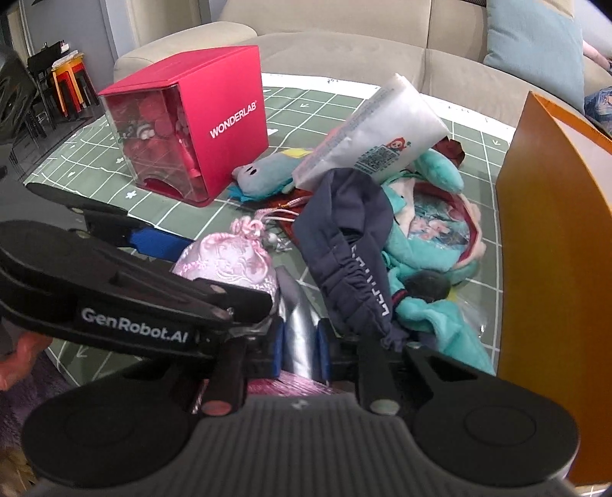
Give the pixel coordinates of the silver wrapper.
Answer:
(302, 325)

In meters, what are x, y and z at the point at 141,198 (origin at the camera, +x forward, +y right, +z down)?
(0.261, -0.165, -0.061)

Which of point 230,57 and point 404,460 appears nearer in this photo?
point 404,460

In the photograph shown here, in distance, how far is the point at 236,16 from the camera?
3.229 ft

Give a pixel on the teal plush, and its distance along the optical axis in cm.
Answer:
(428, 260), 16.1 cm

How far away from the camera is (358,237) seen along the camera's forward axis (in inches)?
6.85

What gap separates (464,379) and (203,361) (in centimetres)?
7.7

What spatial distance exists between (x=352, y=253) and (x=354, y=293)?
0.027 metres

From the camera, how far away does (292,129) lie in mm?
327

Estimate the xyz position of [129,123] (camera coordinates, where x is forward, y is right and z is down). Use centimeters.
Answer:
(21.0, -15.9, -12.4)

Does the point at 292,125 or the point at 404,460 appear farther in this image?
the point at 292,125

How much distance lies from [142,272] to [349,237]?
0.400ft

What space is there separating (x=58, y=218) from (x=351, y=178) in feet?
0.577

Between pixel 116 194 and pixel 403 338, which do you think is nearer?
pixel 403 338

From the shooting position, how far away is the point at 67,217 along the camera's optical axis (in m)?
0.106

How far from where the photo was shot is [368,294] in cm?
14.6

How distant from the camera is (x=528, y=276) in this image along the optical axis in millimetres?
142

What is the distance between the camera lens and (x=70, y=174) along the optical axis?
1.059 feet

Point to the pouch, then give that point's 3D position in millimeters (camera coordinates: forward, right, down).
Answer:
(226, 260), at (160, -43, 2)

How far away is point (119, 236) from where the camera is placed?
143 millimetres
